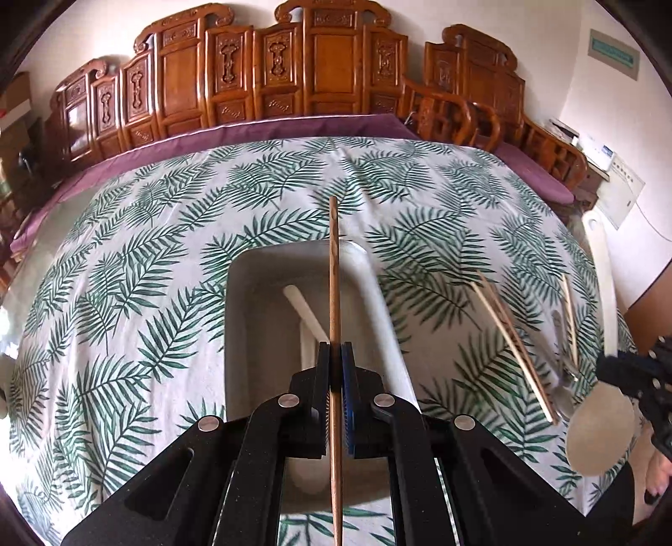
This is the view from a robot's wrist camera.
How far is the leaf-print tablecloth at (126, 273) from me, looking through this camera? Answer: In camera coordinates, the leaf-print tablecloth at (126, 273) has a depth of 25.9 centimeters.
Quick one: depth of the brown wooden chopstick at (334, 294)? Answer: In camera coordinates, the brown wooden chopstick at (334, 294) has a depth of 13.7 centimeters.
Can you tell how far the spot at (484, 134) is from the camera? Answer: In this image, the depth of the spot at (484, 134) is roughly 70.0 centimeters.
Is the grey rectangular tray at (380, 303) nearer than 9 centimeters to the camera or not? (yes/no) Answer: no
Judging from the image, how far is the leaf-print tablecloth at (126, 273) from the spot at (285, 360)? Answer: The Euclidean distance from the leaf-print tablecloth at (126, 273) to the spot at (285, 360) measures 25.0 centimeters.
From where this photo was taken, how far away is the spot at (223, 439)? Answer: The estimated depth of the spot at (223, 439) from the camera is 6.3 centimeters.
